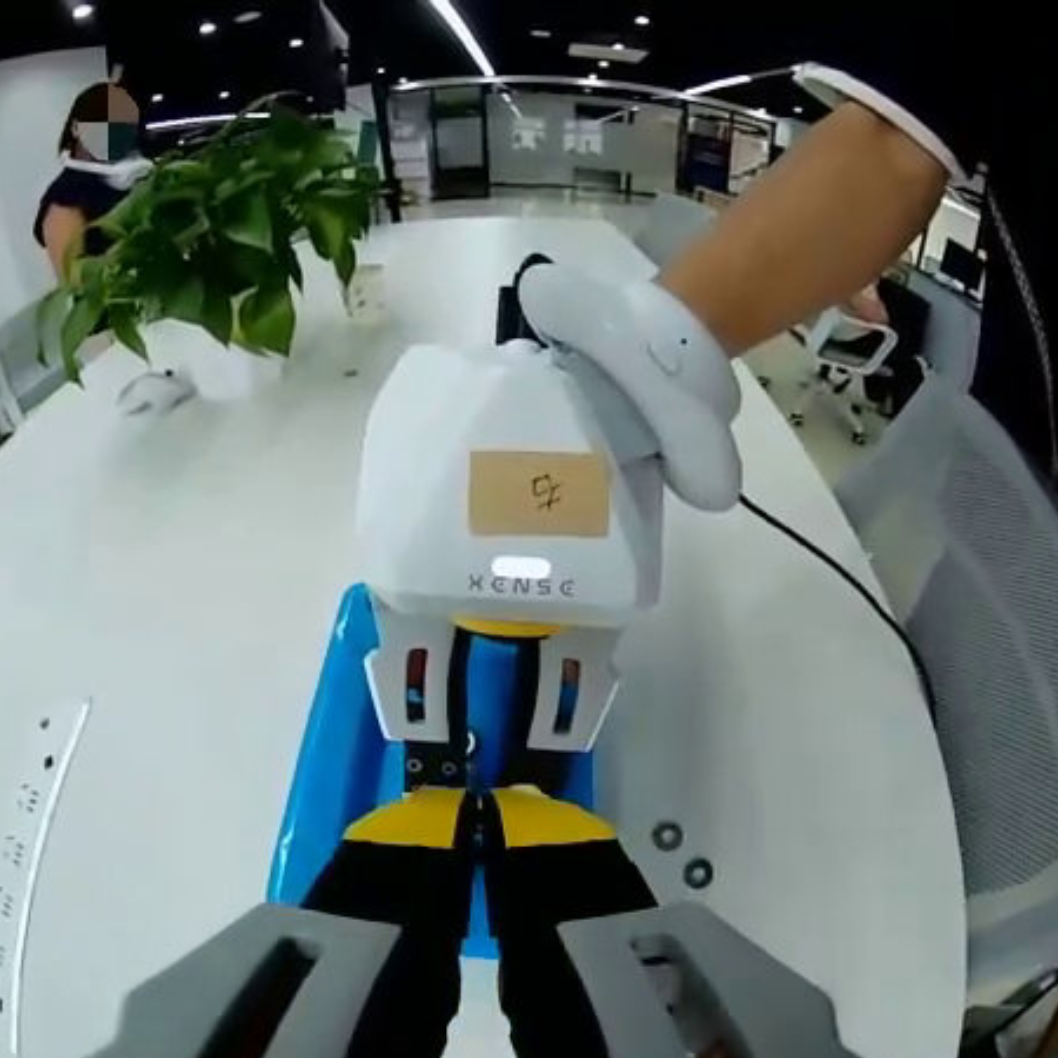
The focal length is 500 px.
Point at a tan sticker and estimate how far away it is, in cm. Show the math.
Position in the image: (525, 492)
Endpoints: (471, 492), (607, 495)
Apparent size = √((607 - 471)² + (495 - 492)²) = 136 px
Real size ≈ 2.5 cm
Distance from the camera = focal length · real size / apparent size = 500 · 2.5 / 136 = 9.2 cm
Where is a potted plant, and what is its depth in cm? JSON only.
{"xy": [201, 257], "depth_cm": 32.9}
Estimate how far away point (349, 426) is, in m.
0.446
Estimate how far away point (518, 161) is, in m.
4.446
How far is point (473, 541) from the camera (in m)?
0.090
